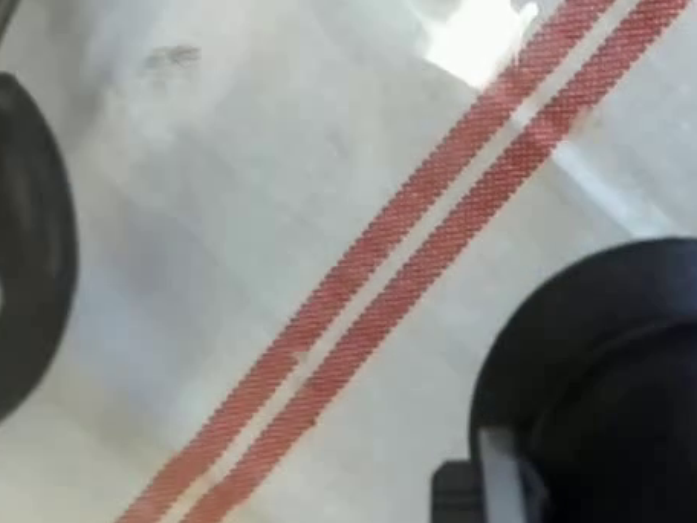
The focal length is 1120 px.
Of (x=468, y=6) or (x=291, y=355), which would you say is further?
(x=291, y=355)

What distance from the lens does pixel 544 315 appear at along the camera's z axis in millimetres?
168

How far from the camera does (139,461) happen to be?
346 millimetres

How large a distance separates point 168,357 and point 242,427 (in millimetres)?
30

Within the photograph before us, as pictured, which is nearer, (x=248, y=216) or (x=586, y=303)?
(x=586, y=303)

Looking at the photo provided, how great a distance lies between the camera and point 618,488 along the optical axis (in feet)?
0.49

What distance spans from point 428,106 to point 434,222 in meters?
0.03

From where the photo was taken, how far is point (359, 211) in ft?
1.03

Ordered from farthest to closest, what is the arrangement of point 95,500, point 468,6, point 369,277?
point 95,500 → point 369,277 → point 468,6

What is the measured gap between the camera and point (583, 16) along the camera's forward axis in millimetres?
292

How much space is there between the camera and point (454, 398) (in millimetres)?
326

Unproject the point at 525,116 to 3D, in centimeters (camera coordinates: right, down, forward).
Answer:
(4.7, -3.8, 30.1)

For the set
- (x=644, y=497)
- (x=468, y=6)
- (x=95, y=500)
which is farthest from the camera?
(x=95, y=500)

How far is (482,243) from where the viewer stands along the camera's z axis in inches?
12.28

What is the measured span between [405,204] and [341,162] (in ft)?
0.07

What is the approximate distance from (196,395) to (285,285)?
0.04 meters

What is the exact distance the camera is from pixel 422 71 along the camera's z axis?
302mm

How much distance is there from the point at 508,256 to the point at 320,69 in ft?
0.23

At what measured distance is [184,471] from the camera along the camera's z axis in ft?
1.13

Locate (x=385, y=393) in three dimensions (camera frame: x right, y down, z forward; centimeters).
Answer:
(1.1, 3.9, 32.9)

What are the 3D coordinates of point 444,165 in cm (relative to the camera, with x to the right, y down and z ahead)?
(2.6, -2.6, 30.7)

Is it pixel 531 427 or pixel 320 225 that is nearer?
pixel 531 427

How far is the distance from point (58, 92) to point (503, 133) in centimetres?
12.0
